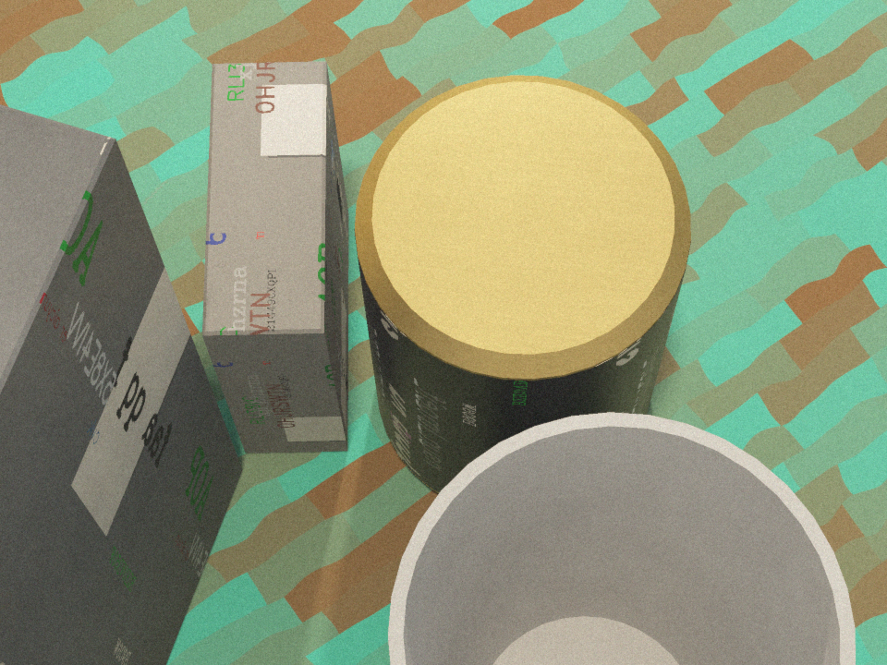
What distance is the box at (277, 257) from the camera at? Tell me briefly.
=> From the viewpoint of this photo, the box at (277, 257) is 16.3in away.
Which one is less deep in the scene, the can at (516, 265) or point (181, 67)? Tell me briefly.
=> Of the can at (516, 265) and point (181, 67), the shallower in depth is the can at (516, 265).
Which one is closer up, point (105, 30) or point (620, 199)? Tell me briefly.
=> Between point (105, 30) and point (620, 199), the one more in the foreground is point (620, 199).
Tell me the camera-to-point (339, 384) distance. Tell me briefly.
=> Point (339, 384) sits 18.0in from the camera.
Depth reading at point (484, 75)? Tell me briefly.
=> The camera sees point (484, 75) at a depth of 20.9in.
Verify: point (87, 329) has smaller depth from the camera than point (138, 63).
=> Yes.
